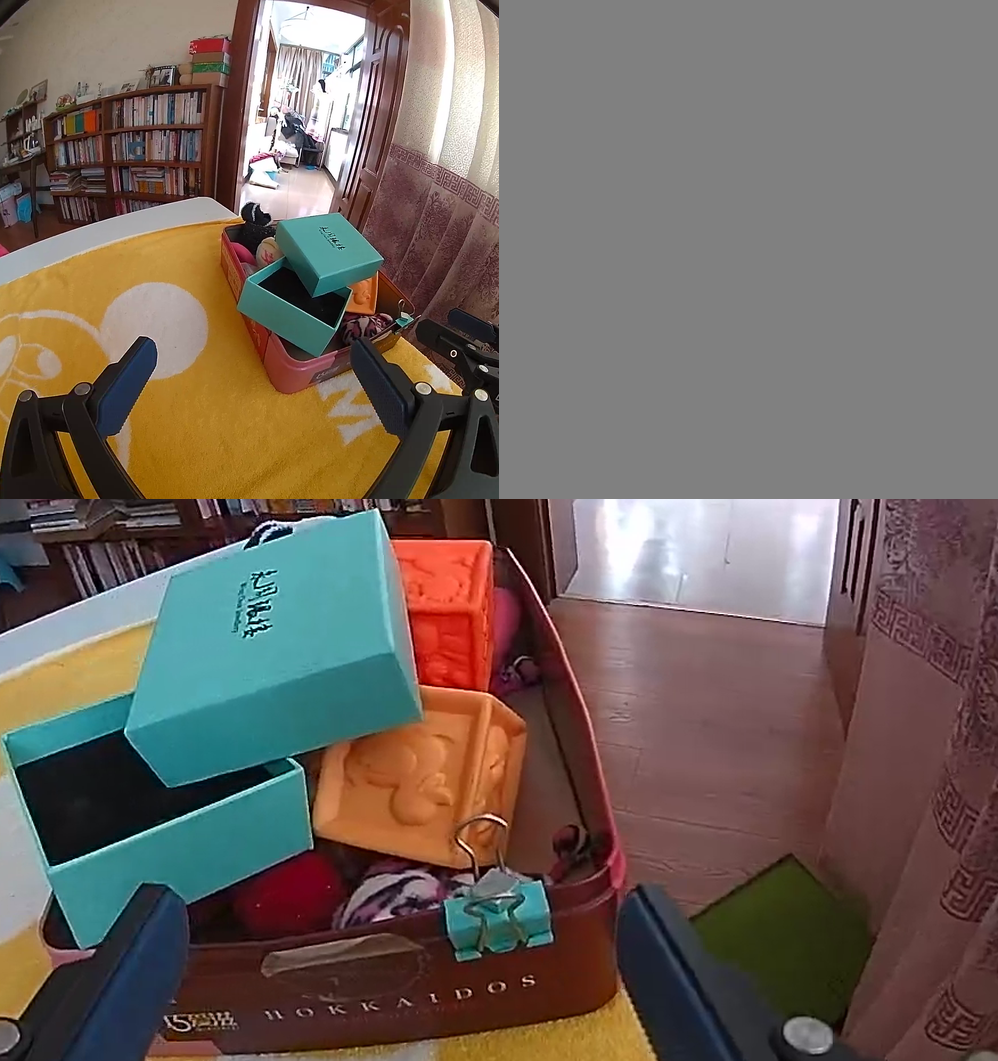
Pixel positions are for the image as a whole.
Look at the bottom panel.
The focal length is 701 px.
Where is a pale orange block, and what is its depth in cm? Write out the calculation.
Position in the image: (426, 780)
Endpoints: (322, 755), (519, 789)
Span in pixels = sqrt((519 - 322)**2 + (789 - 755)**2) = 200 px
Real span ~ 6.2 cm
Depth = focal length * real span / span in pixels = 701 * 6.2 / 200 = 21.7 cm
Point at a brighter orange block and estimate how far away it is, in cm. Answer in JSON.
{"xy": [449, 610], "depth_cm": 24.4}
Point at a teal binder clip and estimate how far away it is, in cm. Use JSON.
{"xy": [500, 917], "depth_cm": 15.9}
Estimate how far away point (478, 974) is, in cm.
17.4
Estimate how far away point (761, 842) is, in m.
1.049
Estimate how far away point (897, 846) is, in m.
0.687
